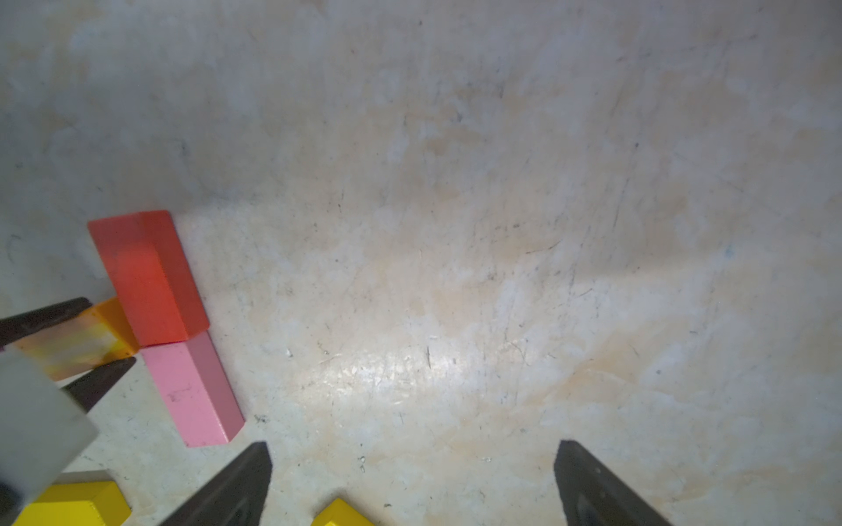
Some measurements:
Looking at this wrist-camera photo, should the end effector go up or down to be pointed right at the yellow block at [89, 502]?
down
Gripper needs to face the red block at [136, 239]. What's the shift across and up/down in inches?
left 5.0, up 1.6
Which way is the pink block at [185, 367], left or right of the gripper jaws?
left
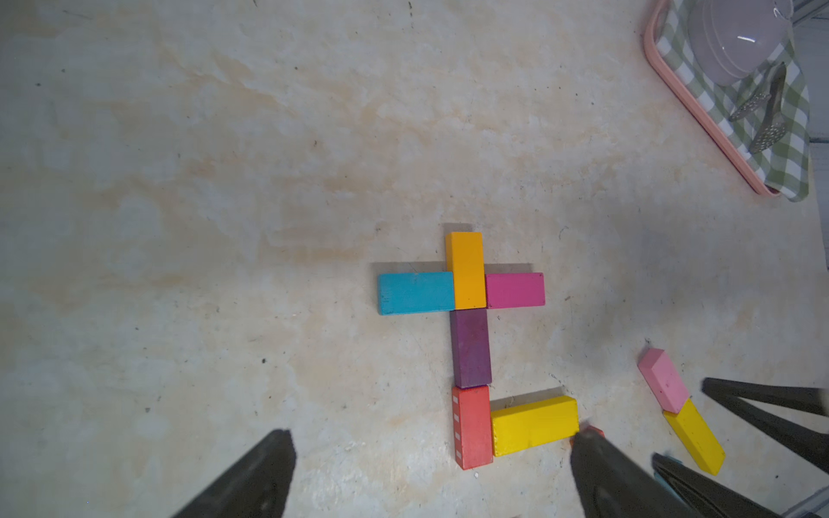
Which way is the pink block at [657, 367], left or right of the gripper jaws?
right
